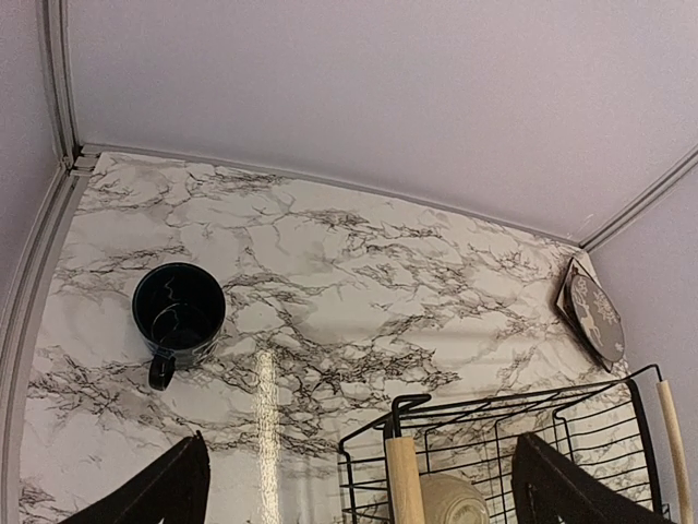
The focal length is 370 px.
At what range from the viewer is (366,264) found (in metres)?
0.536

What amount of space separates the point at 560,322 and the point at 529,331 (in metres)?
0.112

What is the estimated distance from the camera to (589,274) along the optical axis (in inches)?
32.18

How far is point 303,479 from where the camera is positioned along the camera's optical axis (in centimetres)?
34.9

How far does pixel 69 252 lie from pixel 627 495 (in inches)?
40.45

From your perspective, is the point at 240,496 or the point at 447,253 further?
the point at 447,253

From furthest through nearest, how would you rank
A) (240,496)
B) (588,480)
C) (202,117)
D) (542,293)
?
(542,293) → (202,117) → (240,496) → (588,480)

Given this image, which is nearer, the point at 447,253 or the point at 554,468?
the point at 554,468

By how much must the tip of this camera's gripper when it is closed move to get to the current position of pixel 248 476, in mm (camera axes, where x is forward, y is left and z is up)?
(236, 113, -161)

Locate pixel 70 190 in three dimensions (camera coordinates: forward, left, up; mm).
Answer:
(413, 413, 113)

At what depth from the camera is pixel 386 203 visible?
624 mm

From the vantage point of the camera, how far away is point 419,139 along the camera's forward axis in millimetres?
560

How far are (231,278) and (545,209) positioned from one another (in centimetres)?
67.5

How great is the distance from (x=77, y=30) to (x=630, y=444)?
1191 mm

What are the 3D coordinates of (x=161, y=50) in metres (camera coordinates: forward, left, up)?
(0.370, 0.249, 0.279)

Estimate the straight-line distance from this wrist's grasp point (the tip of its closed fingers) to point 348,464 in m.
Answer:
0.321

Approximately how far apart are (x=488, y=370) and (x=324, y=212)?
0.349 metres

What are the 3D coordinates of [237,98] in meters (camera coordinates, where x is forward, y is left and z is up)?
(0.457, 0.165, 0.237)

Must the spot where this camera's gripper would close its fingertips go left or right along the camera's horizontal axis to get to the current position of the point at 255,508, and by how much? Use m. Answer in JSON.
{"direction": "left", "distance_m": 0.104}

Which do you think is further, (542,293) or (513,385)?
(542,293)

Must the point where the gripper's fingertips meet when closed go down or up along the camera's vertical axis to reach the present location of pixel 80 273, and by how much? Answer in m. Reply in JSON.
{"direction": "up", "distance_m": 0.048}

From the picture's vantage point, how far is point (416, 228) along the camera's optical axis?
62.1 centimetres

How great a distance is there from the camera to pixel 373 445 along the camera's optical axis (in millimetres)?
399

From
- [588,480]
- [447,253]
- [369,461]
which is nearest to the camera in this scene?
[588,480]

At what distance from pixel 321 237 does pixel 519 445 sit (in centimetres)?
46.1

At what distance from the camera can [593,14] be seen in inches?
14.22

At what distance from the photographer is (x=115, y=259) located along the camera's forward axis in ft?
1.265
